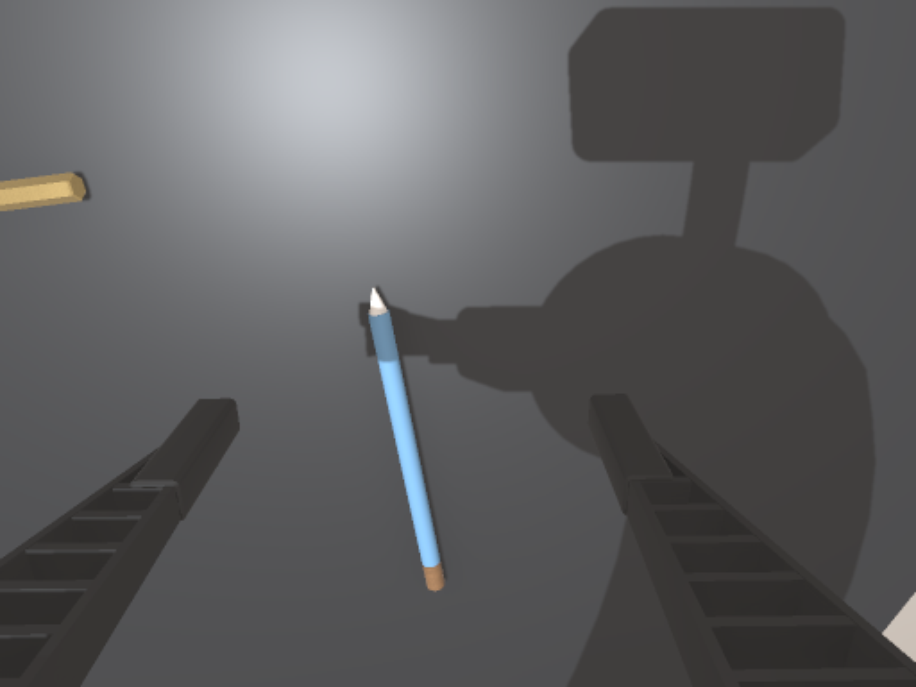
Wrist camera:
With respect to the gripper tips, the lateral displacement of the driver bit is 0.126 m to the left.
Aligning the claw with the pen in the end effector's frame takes 0.009 m to the left and 0.056 m down.
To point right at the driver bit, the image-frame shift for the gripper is up.
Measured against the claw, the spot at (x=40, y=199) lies left.
